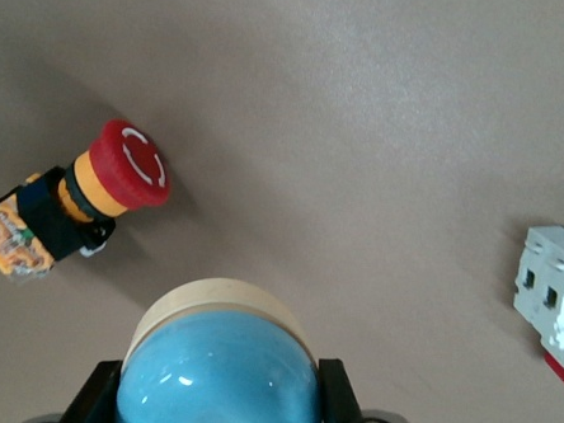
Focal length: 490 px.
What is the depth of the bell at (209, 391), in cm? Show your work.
Actual span ≈ 5.4 cm
Endpoints: (118, 391), (319, 391)
Span in the image = 319 - 118 = 201 px
Depth = focal length · actual span / span in the image = 490 · 5.4 / 201 = 13.2 cm
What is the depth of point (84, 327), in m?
0.241
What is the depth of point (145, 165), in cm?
19.5
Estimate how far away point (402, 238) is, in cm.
22.7
